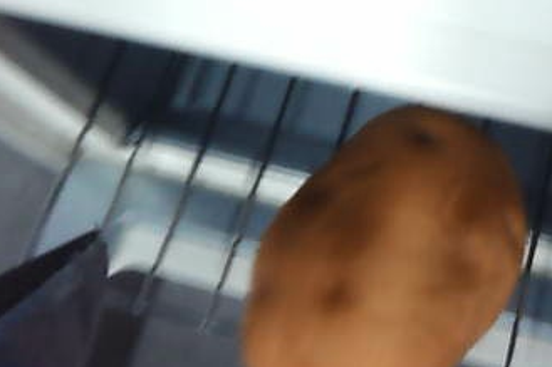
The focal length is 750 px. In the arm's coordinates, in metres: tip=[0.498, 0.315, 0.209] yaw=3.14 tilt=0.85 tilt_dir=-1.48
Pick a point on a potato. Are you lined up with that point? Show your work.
Potato: at (388, 263)
Spot straight below the gripper: (397, 305)
Offset right in the picture ≈ -0.002 m
Offset up in the picture ≈ 0.009 m
Picture right, in the arm's axes = (cos(yaw), sin(yaw)) = (cos(3.14), sin(3.14)) = (-1.000, 0.002)
Picture up, in the arm's axes = (-sin(yaw), cos(yaw)) = (-0.002, -1.000)
Move = offset right × picture right + offset up × picture up = -0.002 × (-1.000, 0.002) + 0.009 × (-0.002, -1.000) = (0.002, -0.009) m
Target = tip + move = (0.498, 0.315) + (0.002, -0.009) = (0.500, 0.306) m
Length of the move = √(0.002² + (-0.009)²) = 0.009 m
Lined up (within 0.02 m)? 0.009 < 0.02, so yes
